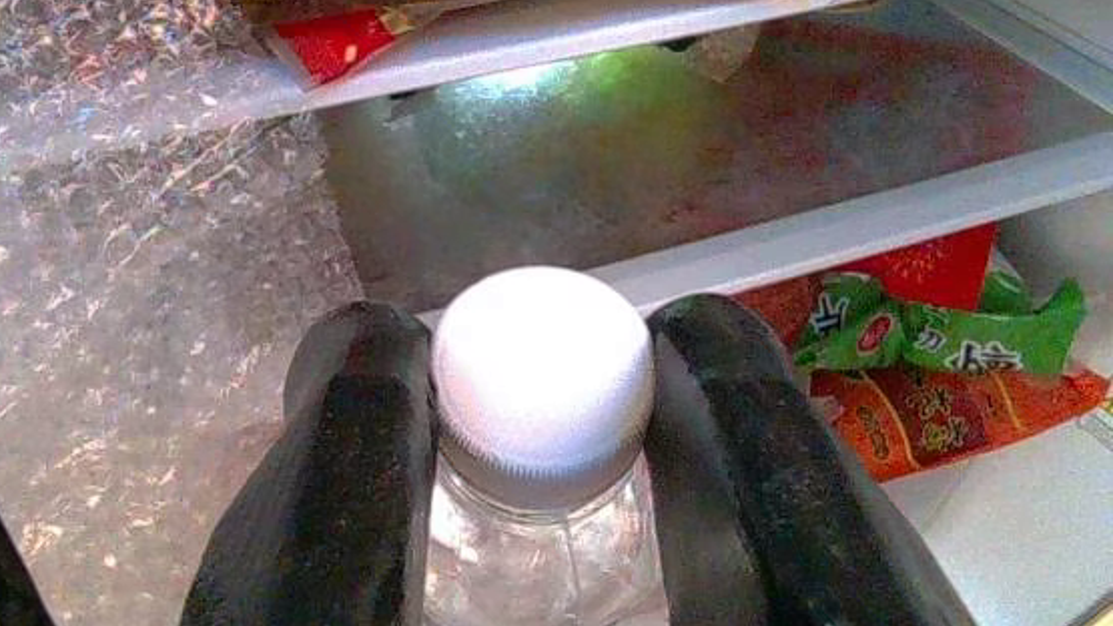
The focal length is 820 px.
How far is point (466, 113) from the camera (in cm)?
53.5
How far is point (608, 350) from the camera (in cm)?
9.0
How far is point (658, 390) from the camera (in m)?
0.089
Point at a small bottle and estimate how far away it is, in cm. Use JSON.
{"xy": [540, 550], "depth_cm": 10.5}
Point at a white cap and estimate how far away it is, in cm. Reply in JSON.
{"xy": [540, 354], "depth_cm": 9.0}
